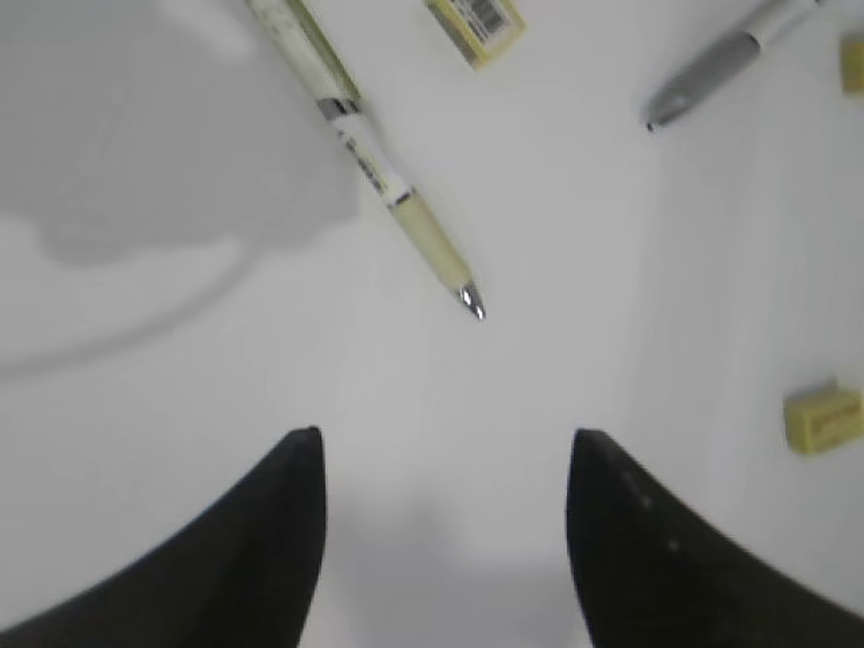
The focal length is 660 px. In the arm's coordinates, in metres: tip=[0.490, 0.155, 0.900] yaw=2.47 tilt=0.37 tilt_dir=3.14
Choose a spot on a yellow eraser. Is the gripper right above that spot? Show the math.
Yellow eraser: pixel (824, 419)
Where the gripper would land: (339, 349)
Error right in the image ≈ 0.212 m
Error up in the image ≈ -0.038 m
Image right, in the arm's axes = (cos(yaw), sin(yaw)) = (cos(2.47), sin(2.47)) = (-0.783, 0.622)
Image up, in the arm's axes = (-sin(yaw), cos(yaw)) = (-0.622, -0.783)
Move = error right × image right + error up × image up = 0.212 × (-0.783, 0.622) + (-0.038) × (-0.622, -0.783) = (-0.142, 0.162) m
New position = tip + move = (0.490, 0.155) + (-0.142, 0.162) = (0.348, 0.317) m
Distance to move = √((-0.142)² + 0.162²) = 0.215 m
Lined up (within 0.02 m)? 0.215 ≥ 0.02, so no
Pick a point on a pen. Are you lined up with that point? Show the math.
Pen: pixel (739, 47)
Where the gripper would land: (339, 349)
Error right in the image ≈ 0.156 m
Error up in the image ≈ 0.114 m
Image right, in the arm's axes = (cos(yaw), sin(yaw)) = (cos(2.47), sin(2.47)) = (-0.783, 0.622)
Image up, in the arm's axes = (-sin(yaw), cos(yaw)) = (-0.622, -0.783)
Move = error right × image right + error up × image up = 0.156 × (-0.783, 0.622) + 0.114 × (-0.622, -0.783) = (-0.193, 0.008) m
New position = tip + move = (0.490, 0.155) + (-0.193, 0.008) = (0.297, 0.163) m
Distance to move = √((-0.193)² + 0.008²) = 0.193 m
Lined up (within 0.02 m)? 0.193 ≥ 0.02, so no
